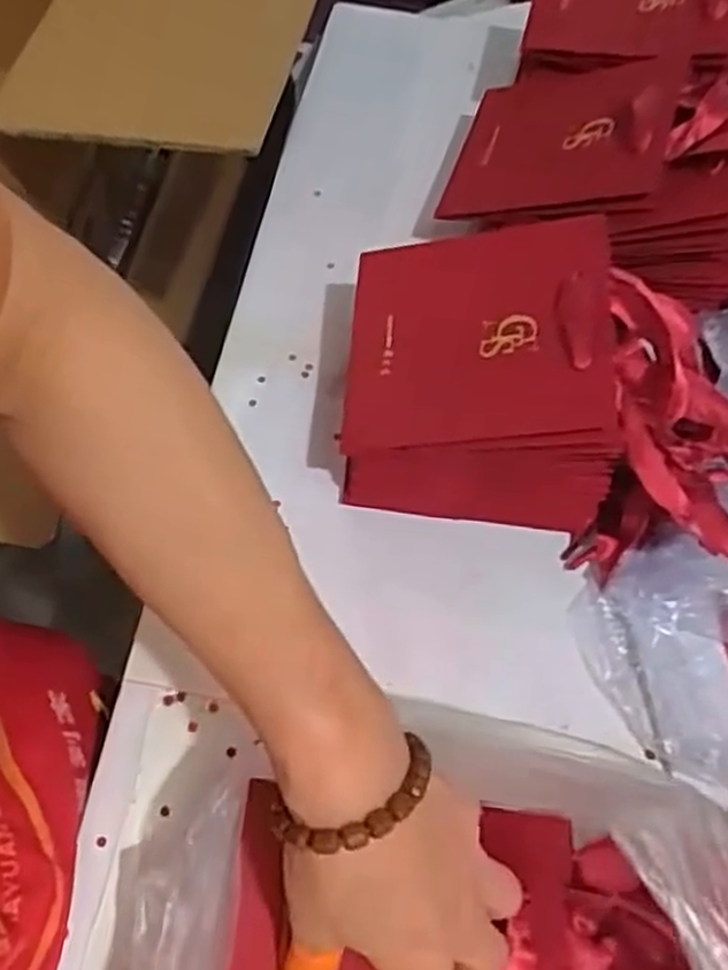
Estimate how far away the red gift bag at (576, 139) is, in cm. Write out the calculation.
Edge pixels: (437, 218), (684, 62)
True size ≈ 19.4 cm
Apparent size = √((684 - 437)² + (218 - 62)²) = 292 px
Focal length ≈ 860 px
Depth = focal length × true size / apparent size = 860 × 19.4 / 292 = 57.1 cm
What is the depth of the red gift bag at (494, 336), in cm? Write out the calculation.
Edge pixels: (350, 336), (611, 336)
True size ≈ 14.1 cm
Apparent size = 611 - 350 = 261 px
Depth = focal length × true size / apparent size = 860 × 14.1 / 261 = 46.5 cm
